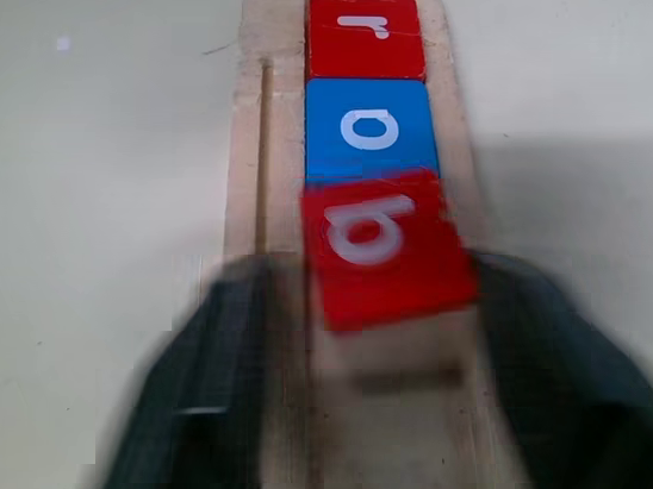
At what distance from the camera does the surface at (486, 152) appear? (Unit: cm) 12.6 centimetres.
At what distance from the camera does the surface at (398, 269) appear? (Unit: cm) 9.8 centimetres.
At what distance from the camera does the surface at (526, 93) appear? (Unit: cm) 13.4 centimetres.
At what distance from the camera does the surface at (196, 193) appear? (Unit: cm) 11.6 centimetres.
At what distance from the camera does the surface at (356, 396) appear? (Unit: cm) 9.7 centimetres.
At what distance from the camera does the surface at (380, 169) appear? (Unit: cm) 11.0 centimetres.
